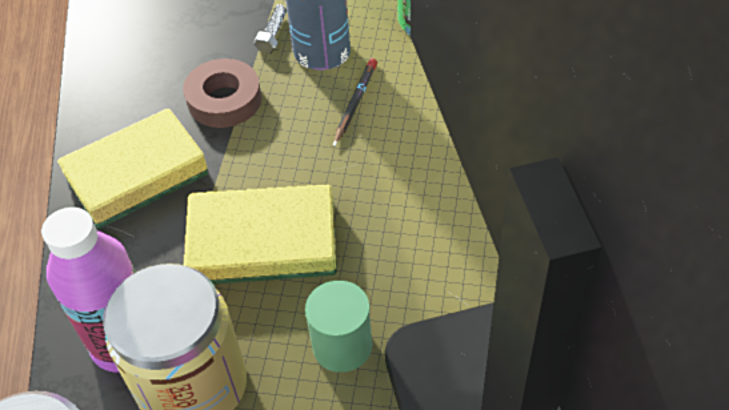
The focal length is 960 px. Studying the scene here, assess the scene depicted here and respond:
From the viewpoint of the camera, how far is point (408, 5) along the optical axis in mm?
880

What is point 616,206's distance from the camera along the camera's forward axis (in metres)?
0.401

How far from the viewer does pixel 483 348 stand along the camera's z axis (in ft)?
2.298

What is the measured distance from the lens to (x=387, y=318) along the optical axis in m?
0.731

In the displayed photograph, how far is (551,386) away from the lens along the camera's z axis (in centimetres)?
53.3

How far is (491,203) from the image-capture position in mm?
618

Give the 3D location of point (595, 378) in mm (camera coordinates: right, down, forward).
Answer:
(118, 89, 483)

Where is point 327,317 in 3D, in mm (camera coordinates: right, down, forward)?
(-26, 78, 671)

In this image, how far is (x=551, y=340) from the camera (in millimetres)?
487

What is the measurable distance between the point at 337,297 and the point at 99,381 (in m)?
0.186

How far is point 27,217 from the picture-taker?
6.355 ft

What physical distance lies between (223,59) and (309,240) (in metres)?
0.222

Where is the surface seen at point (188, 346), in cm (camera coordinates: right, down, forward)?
(-10.8, 8.8, 60.3)

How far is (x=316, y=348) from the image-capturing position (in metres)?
0.692

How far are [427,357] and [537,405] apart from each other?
0.159m
